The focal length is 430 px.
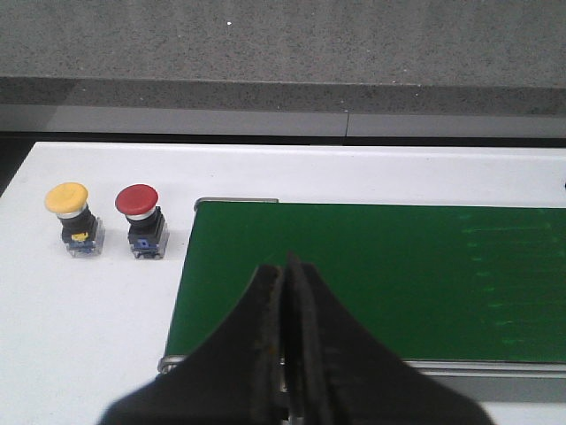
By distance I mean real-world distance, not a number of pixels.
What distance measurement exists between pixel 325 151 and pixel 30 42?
1.348ft

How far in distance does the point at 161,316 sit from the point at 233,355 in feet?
1.18

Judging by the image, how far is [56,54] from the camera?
548mm

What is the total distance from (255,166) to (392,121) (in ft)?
0.61

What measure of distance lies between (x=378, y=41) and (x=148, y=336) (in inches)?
17.95

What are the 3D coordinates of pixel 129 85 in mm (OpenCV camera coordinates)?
(-183, -127, 517)

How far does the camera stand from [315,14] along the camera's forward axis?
638 mm

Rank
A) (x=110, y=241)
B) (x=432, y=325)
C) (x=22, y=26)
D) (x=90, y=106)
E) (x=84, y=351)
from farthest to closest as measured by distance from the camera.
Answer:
(x=22, y=26) → (x=90, y=106) → (x=110, y=241) → (x=84, y=351) → (x=432, y=325)

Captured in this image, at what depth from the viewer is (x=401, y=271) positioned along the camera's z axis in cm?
35.9

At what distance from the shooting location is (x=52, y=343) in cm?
38.4

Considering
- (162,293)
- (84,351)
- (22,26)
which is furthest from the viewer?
(22,26)

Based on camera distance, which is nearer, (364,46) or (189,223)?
(189,223)

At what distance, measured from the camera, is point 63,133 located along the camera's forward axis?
582 mm

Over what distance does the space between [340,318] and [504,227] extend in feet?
1.17

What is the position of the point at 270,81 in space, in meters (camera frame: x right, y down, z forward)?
(-0.016, -0.130, 0.510)

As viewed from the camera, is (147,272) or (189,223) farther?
(189,223)

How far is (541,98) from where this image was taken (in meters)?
0.52

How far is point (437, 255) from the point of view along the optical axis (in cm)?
37.0

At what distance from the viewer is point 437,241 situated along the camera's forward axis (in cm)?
38.0

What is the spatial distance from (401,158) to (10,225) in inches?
18.33

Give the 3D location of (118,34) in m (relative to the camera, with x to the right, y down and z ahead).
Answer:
(-0.222, -0.213, 0.588)

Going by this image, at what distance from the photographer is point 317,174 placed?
53.7 cm

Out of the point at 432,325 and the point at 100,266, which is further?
the point at 100,266
